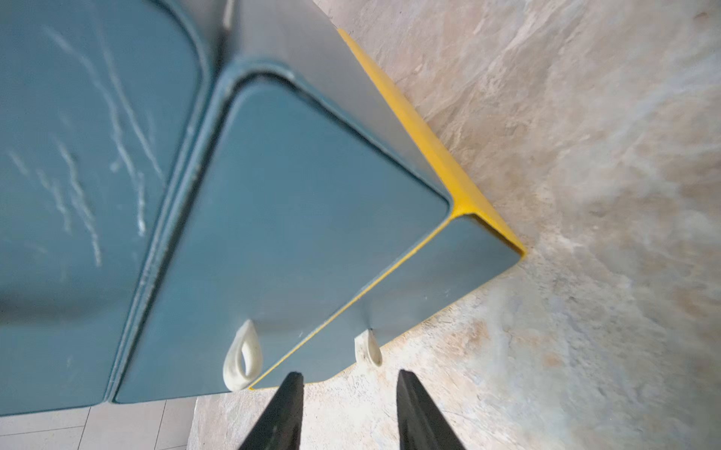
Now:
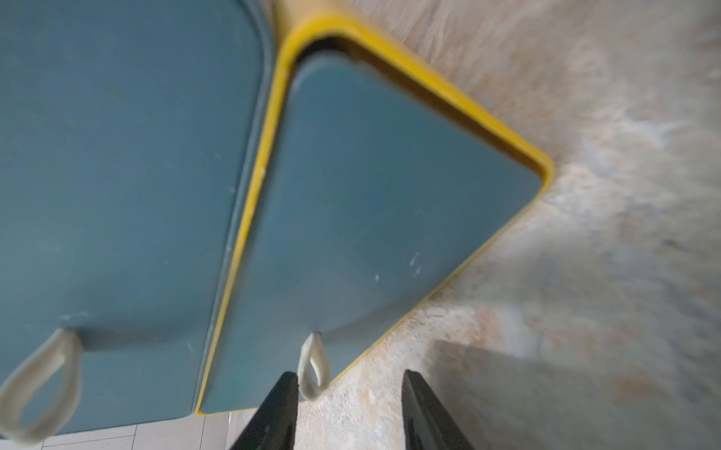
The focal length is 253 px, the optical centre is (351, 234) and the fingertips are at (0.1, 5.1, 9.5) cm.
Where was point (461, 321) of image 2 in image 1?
[463, 326]
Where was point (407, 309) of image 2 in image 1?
[425, 317]
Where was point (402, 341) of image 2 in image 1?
[417, 337]
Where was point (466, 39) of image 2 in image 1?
[478, 147]
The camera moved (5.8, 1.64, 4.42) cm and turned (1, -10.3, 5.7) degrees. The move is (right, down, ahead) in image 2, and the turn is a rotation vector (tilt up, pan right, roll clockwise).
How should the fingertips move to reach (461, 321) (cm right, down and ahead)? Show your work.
In image 1: (463, 326)
Lens distortion: small
With the camera's turn undone = (463, 326) rotated by (-1, 10.3, -5.7) degrees = (534, 326)
Shift in x = 534 - 461 = 73 px
Pixels from centre = 534 - 351 = 183 px
Depth = (focal length · move right - pixels from centre · move ahead) / shift = (253 · 5.8 - 183 · 4.42) / 73 = (1467.4 - 808.86) / 73 = 658.54 / 73 = 9.0 cm
Right of the camera ≈ 3.9 cm
Down from the camera ≈ 2.9 cm
Offset = (right, down, depth) - fingertips = (3.9, 2.9, 9.0) - (0.1, 5.1, 9.5) = (3.8, -2.2, -0.5) cm
Between the fingers? no
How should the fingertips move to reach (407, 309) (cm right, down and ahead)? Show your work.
In image 1: (425, 317)
Lens distortion: small
With the camera's turn undone = (425, 317) rotated by (-1, 10.3, -5.7) degrees = (487, 318)
Shift in x = 487 - 407 = 80 px
Pixels from centre = 487 - 351 = 136 px
Depth = (focal length · move right - pixels from centre · move ahead) / shift = (253 · 5.8 - 136 · 4.42) / 80 = (1467.4 - 601.12) / 80 = 866.28 / 80 = 10.8 cm
Right of the camera ≈ 2.4 cm
Down from the camera ≈ 3.0 cm
Offset = (right, down, depth) - fingertips = (2.4, 3.0, 10.8) - (0.1, 5.1, 9.5) = (2.3, -2.1, 1.3) cm
Between the fingers? no
